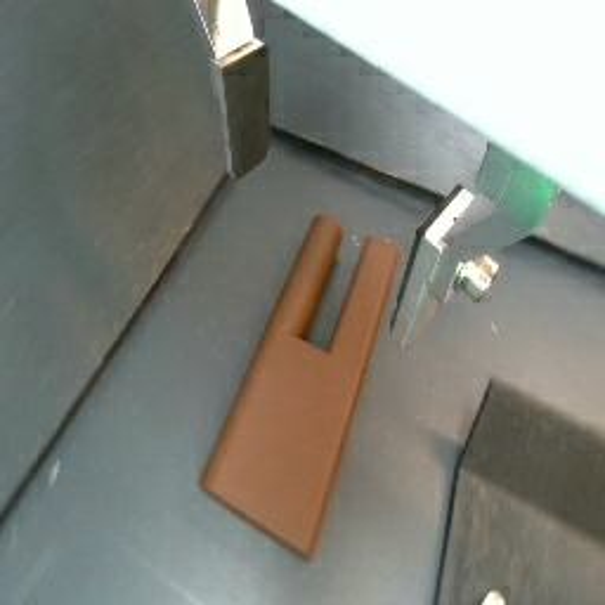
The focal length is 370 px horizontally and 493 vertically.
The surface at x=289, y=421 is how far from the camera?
19.1 cm
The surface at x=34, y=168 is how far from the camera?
20.1 cm
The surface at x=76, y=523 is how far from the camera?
19.0 cm
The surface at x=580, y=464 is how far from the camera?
18.1 cm
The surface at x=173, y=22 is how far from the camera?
26.5 cm
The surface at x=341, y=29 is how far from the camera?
7.9 cm
